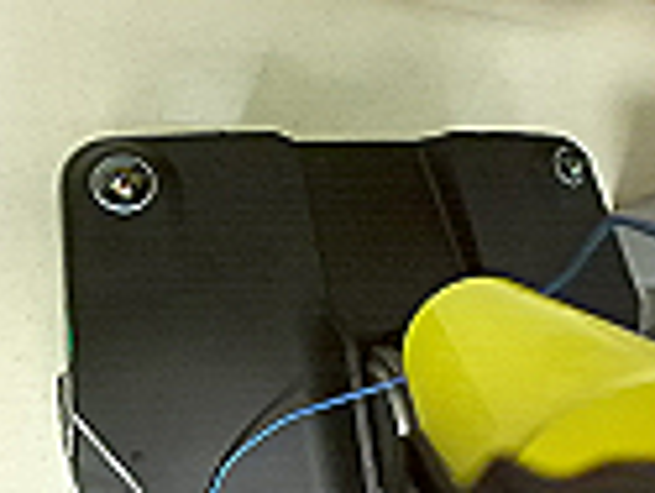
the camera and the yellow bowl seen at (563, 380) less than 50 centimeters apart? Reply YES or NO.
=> YES
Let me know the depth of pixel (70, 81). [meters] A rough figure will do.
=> Maybe 0.73 meters.
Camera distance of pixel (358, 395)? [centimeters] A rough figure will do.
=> Approximately 37 centimeters.
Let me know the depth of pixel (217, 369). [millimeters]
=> Approximately 416 millimeters.
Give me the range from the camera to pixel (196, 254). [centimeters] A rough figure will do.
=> 44 centimeters, roughly.
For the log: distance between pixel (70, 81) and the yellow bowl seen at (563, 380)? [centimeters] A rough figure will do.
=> Looks like 78 centimeters.
